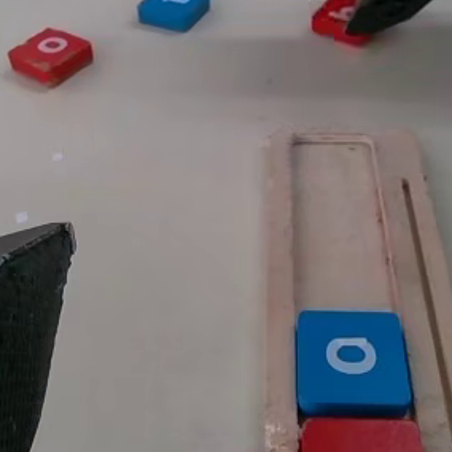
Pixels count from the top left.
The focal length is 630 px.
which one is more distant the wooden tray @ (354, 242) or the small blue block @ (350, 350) the wooden tray
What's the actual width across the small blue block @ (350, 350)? 3.1cm
